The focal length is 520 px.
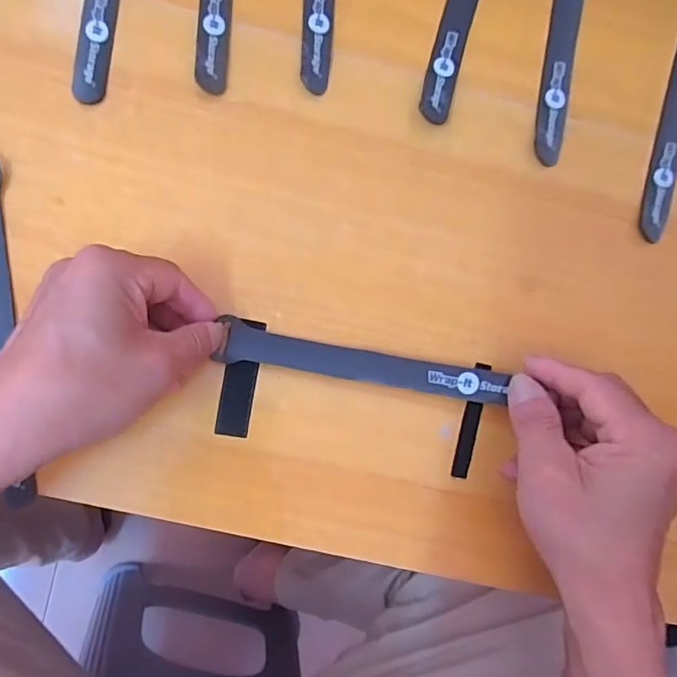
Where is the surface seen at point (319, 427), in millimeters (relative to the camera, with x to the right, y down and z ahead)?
(-13, 54, 306)

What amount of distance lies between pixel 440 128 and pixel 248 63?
12.3 cm

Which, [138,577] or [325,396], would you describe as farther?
[138,577]

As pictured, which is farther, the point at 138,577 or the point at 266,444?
the point at 138,577

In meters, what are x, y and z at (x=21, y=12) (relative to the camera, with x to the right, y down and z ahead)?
(-0.188, -0.190, 0.298)

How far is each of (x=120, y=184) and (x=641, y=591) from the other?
0.35m

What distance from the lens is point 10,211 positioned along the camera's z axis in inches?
11.01

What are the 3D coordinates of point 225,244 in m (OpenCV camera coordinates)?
(-0.070, -0.055, 0.310)

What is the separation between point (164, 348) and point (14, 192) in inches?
5.84

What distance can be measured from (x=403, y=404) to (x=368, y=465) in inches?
1.70

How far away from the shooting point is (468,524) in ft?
1.06

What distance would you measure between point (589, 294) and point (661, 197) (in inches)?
2.93

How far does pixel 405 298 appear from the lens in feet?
1.08

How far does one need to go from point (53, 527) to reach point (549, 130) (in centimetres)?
58.1

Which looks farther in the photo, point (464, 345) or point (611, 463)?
point (464, 345)

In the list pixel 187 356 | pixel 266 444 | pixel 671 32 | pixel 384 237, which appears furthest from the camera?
pixel 671 32

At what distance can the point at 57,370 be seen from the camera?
0.19m

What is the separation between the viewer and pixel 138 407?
0.22m

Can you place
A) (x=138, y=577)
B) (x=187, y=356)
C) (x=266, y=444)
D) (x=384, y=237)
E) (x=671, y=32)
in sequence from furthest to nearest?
(x=138, y=577) → (x=671, y=32) → (x=384, y=237) → (x=266, y=444) → (x=187, y=356)

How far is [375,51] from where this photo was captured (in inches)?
13.72

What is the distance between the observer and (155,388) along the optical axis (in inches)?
8.79

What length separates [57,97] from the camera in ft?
0.97

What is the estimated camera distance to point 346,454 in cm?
30.7
